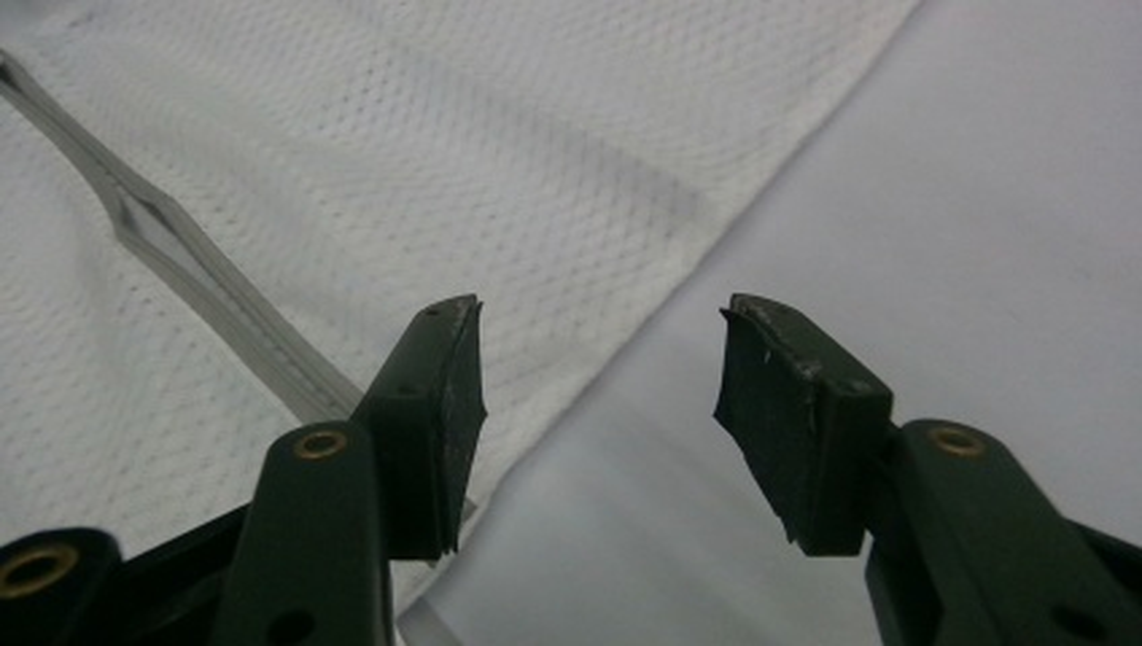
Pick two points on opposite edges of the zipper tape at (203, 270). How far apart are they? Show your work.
True span ~ 1.9 cm
Opposite edges: (146, 263), (189, 219)
Apparent span = sqrt((189 - 146)**2 + (263 - 219)**2) = 62 px
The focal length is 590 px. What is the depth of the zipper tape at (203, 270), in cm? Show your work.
Distance = focal length * true span / apparent span = 590 * 1.9 / 62 = 18.1 cm
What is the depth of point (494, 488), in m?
0.143
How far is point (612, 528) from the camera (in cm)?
13.8
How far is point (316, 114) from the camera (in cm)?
20.9
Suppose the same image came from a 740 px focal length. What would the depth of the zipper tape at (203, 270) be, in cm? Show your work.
Distance = focal length * true span / apparent span = 740 * 1.9 / 62 = 22.7 cm
